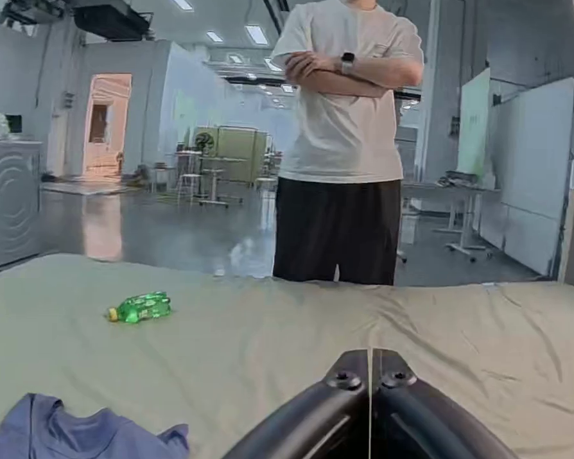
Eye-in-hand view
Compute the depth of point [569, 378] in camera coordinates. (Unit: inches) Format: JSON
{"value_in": 22.2}
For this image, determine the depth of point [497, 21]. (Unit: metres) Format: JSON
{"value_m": 5.485}
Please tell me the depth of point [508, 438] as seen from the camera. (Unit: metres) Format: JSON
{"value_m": 0.445}
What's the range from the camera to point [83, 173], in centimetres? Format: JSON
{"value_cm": 702.6}
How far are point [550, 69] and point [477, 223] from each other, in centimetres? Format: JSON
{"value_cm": 449.2}
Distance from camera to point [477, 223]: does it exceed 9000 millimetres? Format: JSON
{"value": false}
